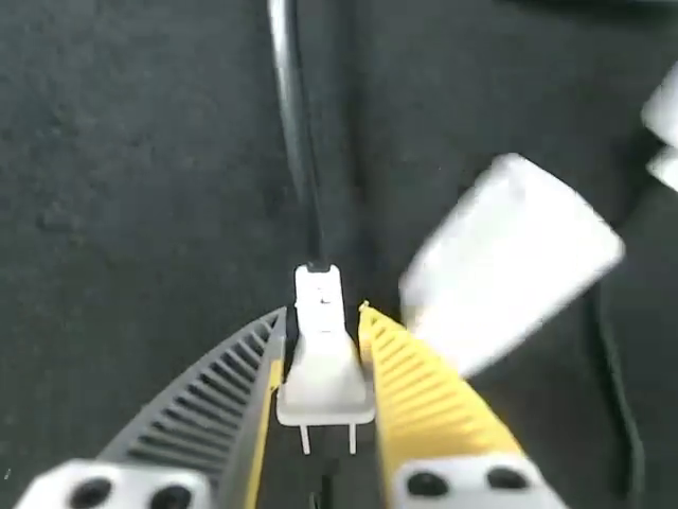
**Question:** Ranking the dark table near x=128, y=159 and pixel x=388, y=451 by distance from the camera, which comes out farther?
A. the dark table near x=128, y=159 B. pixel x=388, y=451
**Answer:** A

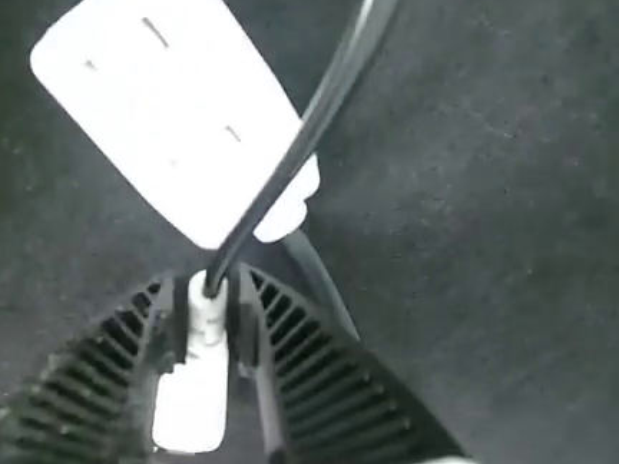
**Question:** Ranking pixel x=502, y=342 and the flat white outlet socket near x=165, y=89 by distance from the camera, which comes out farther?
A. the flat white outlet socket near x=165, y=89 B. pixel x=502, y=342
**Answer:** B

